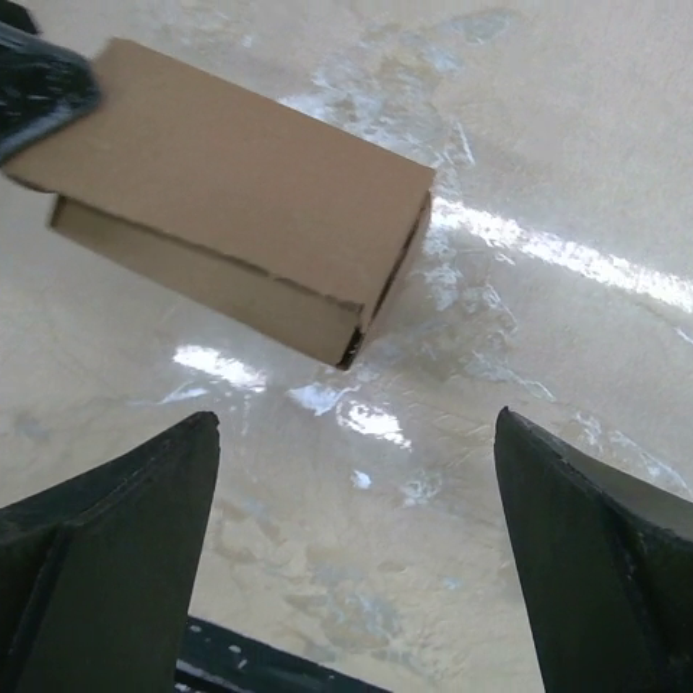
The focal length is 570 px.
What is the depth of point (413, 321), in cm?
27.5
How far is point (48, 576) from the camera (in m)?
0.069
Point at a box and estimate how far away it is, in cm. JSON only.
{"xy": [237, 201], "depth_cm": 15.4}
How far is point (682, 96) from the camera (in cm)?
24.8
